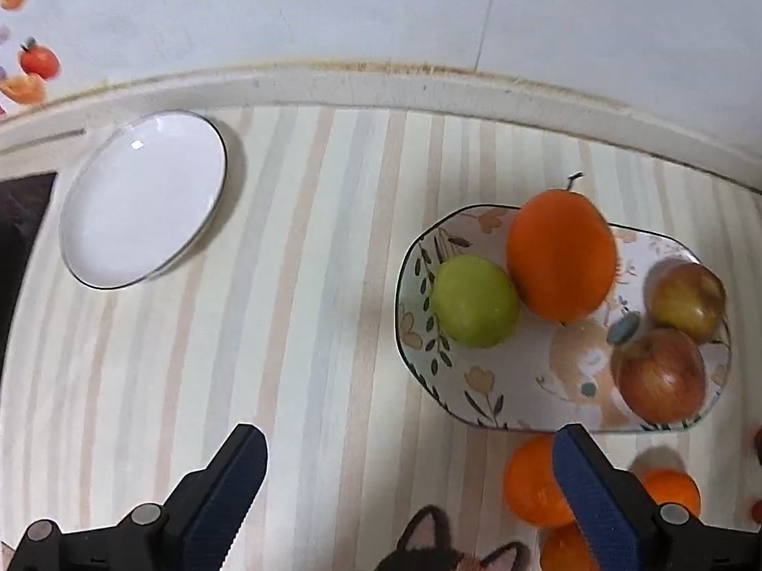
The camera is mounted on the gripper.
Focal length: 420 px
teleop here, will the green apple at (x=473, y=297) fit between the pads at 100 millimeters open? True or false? true
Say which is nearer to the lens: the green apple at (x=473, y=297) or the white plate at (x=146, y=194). green apple
